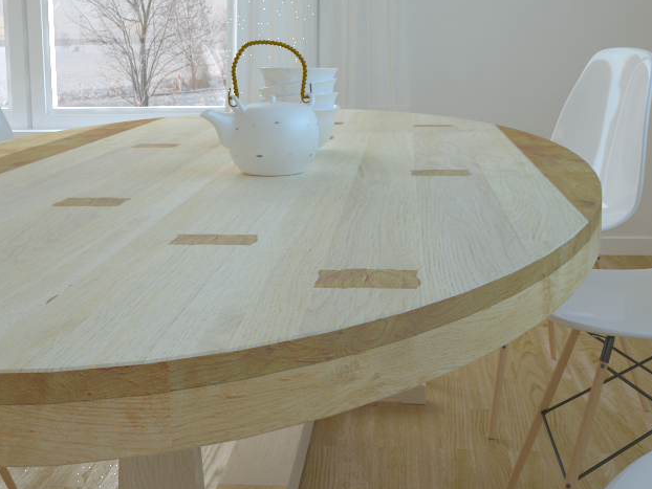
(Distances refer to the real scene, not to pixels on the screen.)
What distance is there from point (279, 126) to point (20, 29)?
3.05 meters

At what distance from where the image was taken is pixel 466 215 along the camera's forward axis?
1.11 meters

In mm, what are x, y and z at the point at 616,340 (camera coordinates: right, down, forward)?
(890, 291, 2904)

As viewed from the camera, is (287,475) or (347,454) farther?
(347,454)

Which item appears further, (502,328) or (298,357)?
(502,328)

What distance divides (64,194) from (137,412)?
2.38 feet

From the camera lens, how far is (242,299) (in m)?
0.77

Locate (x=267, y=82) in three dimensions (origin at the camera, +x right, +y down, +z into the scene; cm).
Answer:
(-11, -30, 171)

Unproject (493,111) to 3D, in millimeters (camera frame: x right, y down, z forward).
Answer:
(707, -562, 3891)

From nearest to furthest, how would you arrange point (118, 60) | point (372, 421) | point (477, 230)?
point (477, 230) < point (372, 421) < point (118, 60)

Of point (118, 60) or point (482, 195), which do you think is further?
point (118, 60)

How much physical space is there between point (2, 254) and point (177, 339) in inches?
13.8

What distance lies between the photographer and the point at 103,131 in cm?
217

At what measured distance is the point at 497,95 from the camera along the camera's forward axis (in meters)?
3.88

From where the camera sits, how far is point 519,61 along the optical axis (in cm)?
384

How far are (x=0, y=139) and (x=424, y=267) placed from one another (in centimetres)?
201

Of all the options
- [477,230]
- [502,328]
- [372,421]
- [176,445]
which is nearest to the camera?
[176,445]

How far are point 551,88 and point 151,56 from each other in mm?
1746

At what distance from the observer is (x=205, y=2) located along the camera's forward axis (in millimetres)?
3983

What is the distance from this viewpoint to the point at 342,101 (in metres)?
3.83

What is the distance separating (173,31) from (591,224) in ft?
10.6

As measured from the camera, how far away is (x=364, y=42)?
12.4 ft

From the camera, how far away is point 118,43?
4.06m
